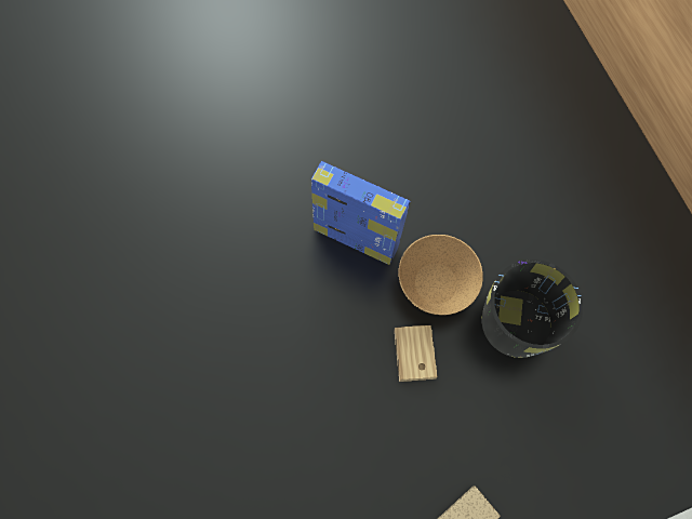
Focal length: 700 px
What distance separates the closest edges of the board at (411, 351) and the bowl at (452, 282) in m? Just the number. 0.016
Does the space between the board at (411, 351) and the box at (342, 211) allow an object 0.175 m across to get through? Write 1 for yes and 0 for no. 0
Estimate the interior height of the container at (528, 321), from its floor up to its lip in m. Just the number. 0.081
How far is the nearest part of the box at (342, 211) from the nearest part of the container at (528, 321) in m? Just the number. 0.117
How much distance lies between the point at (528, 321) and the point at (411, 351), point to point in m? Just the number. 0.147
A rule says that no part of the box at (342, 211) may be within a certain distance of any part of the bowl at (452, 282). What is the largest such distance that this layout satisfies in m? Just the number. 0.011
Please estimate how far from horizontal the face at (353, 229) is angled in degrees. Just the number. 90
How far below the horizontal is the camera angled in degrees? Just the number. 70
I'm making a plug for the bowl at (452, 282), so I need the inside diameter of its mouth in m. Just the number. 0.095
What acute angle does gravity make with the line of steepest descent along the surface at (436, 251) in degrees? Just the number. 37
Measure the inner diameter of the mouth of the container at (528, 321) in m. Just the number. 0.092
